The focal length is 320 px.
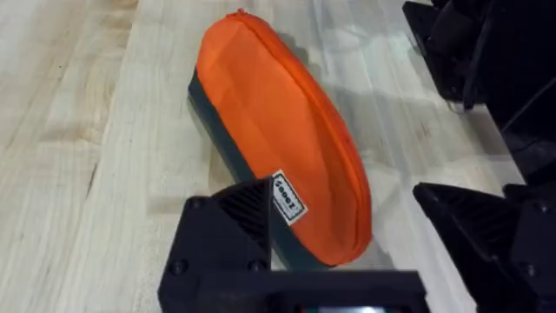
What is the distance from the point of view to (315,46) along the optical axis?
0.40 m

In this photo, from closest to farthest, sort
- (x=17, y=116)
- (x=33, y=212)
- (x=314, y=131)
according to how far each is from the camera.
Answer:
(x=314, y=131) → (x=33, y=212) → (x=17, y=116)

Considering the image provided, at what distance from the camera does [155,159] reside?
27.4 centimetres

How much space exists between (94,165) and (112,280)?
0.09 meters

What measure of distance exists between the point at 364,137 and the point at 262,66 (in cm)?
15.9

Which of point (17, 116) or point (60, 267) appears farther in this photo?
point (17, 116)

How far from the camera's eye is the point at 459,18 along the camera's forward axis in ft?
1.34

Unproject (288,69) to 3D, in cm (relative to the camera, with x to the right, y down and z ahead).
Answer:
(0.9, -6.2, 21.8)

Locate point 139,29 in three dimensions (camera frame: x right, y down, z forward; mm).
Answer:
(-149, -143, 346)

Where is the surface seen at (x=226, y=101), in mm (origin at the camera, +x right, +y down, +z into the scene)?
(-41, -48, 260)

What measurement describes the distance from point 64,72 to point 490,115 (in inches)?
19.43

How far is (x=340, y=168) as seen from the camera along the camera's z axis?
199 millimetres

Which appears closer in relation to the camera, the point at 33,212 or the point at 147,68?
the point at 33,212

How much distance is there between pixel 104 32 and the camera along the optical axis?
1.093 ft

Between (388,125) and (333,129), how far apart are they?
185 millimetres

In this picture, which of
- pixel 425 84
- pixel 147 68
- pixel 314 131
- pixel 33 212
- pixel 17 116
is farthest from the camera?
pixel 425 84

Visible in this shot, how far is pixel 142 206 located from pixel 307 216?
0.432 ft

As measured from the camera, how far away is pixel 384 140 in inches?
13.66

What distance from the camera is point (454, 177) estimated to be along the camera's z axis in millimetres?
343

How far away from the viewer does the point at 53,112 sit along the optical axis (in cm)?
27.4

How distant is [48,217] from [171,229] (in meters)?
0.09

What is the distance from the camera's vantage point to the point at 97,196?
24.7 cm

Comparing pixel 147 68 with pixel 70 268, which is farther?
pixel 147 68
